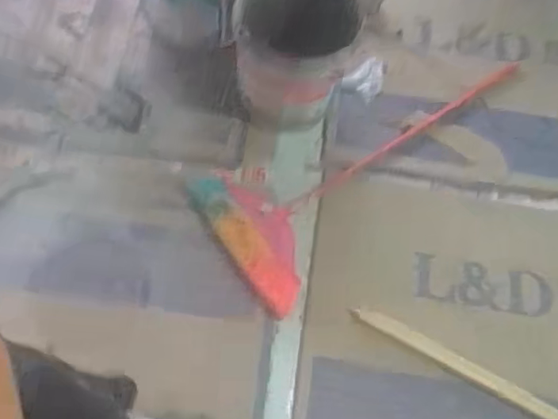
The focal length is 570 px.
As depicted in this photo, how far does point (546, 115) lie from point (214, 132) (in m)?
0.933

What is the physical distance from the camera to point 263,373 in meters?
1.332

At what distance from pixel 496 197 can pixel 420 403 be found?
568 mm

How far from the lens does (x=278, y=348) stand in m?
1.342

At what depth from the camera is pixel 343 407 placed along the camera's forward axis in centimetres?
133.8

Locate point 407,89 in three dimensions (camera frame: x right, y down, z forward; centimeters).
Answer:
(37.6, -35.3, 168.2)

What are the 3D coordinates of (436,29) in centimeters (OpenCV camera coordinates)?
(43.9, -50.1, 159.5)

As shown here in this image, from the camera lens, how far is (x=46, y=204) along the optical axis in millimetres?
1466

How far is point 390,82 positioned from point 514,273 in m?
0.633

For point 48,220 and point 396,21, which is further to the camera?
point 396,21

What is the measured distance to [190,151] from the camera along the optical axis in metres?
1.565

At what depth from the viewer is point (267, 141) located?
60.24 inches

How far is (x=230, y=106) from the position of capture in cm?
153.7

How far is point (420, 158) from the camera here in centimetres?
152.6

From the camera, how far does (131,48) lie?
160.0 centimetres

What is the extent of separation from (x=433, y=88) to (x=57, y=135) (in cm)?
107.4

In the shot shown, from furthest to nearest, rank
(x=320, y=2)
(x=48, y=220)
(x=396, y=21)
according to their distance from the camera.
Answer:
(x=396, y=21), (x=48, y=220), (x=320, y=2)

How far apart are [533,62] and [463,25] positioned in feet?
0.711

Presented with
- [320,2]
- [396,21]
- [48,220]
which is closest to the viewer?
[320,2]

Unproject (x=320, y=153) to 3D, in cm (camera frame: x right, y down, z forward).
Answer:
(11.0, -14.8, 151.1)

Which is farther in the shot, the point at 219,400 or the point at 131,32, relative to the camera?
the point at 131,32

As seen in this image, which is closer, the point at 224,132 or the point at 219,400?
the point at 219,400

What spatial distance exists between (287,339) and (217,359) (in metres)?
0.171
